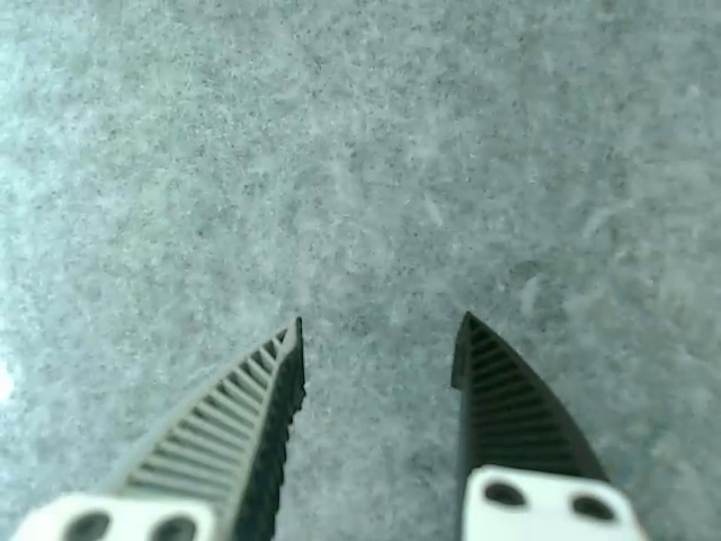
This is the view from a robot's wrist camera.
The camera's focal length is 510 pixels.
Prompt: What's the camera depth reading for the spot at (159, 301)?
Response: Around 6.1 inches.

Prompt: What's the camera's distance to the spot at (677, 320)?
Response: Around 6.0 inches.

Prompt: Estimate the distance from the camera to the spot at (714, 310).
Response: Around 6.0 inches.

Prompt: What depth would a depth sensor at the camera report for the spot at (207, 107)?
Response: Around 6.4 inches.

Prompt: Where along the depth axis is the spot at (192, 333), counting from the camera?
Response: Around 6.1 inches.

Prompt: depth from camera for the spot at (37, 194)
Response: Around 6.3 inches.

